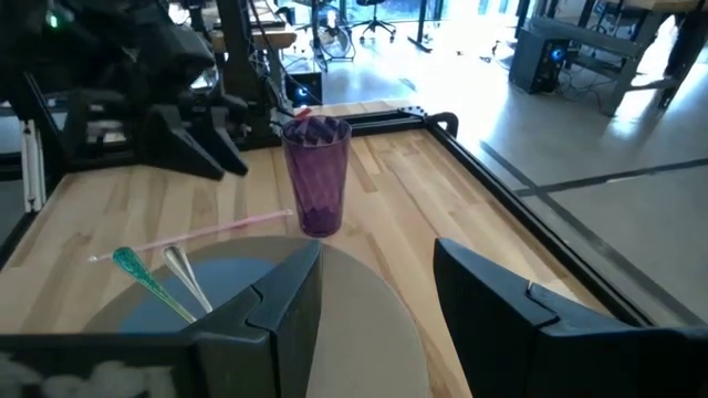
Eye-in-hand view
### What would you say the width of the purple ribbed cup at (315, 134) is? Answer in a sentence.
It measures about 7.2 cm.

